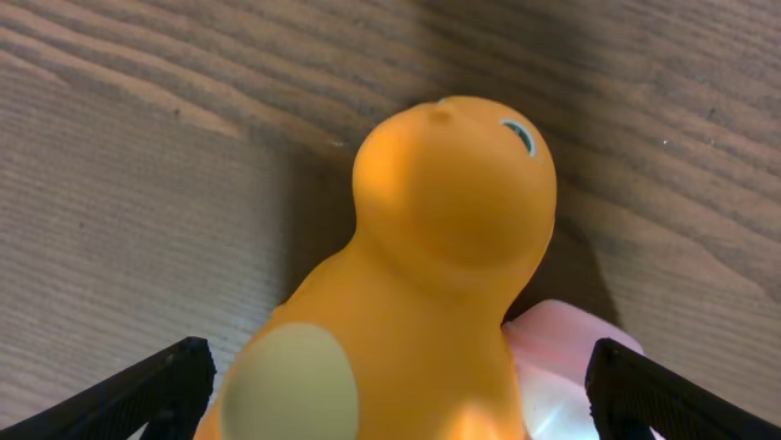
Q1. what sideways move puts the gripper in line with the orange duck-like toy in millimetres? Digits only. Positive means right.
A1. -3

